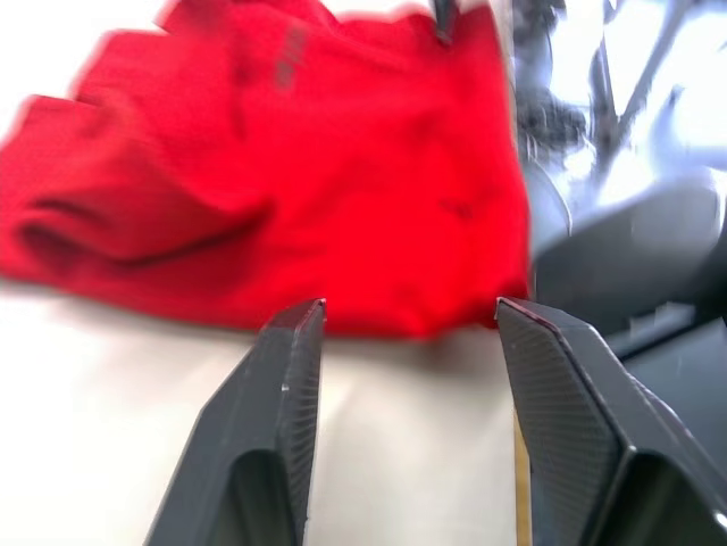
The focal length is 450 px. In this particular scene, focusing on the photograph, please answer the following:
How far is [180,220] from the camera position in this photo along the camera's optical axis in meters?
0.130

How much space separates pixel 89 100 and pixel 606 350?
189 millimetres

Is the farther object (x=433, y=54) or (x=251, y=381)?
(x=433, y=54)

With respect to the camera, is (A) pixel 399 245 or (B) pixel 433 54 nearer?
(A) pixel 399 245

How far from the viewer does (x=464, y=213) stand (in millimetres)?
148

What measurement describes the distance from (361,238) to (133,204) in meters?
0.068

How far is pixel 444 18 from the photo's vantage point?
21.0 centimetres

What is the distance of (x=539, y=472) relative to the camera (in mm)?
79

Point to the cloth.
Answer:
[284, 171]

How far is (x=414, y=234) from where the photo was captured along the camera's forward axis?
0.146 metres

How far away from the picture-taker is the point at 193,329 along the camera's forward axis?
0.448ft

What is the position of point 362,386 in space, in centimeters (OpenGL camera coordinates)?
(0.0, -3.4, -13.3)

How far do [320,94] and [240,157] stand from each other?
46 millimetres

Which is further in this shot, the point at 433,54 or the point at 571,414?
the point at 433,54

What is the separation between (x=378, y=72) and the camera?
196mm

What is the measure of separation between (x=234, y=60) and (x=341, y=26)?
2.13 inches

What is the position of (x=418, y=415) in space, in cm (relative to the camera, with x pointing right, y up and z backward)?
(1.5, -4.0, -12.5)

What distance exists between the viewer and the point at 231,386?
67 mm
